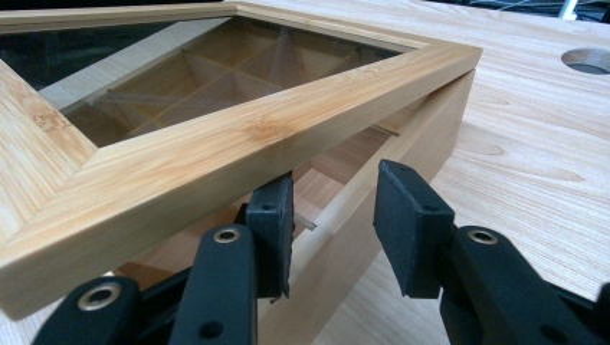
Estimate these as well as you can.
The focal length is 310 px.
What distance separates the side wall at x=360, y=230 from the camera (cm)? 15.4 centimetres
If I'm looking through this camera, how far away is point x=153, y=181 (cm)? 6.9 centimetres
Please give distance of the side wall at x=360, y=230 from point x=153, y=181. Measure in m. 0.108 metres
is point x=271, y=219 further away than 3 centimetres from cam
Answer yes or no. Yes
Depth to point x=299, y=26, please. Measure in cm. 26.4 centimetres
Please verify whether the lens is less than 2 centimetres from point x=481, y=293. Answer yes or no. No
